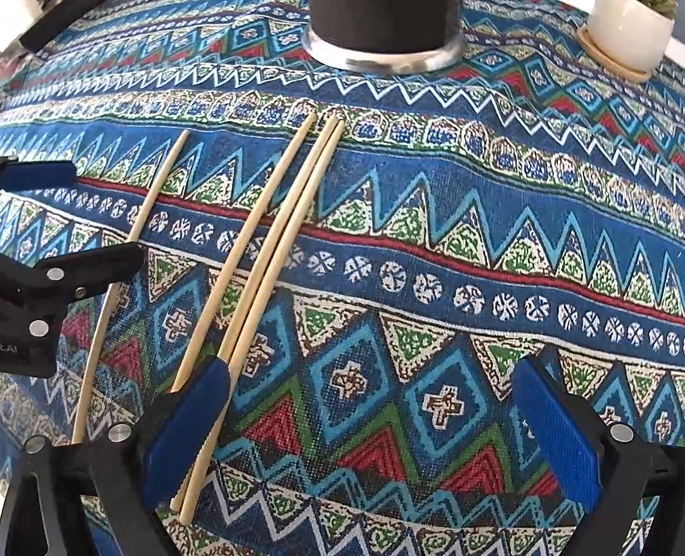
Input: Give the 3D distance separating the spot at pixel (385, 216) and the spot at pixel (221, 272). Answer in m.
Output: 0.073
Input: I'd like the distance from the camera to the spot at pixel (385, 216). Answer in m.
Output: 0.147
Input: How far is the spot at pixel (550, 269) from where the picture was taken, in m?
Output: 0.132
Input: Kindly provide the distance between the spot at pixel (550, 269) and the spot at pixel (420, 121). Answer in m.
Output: 0.099
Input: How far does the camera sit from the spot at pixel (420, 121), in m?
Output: 0.167
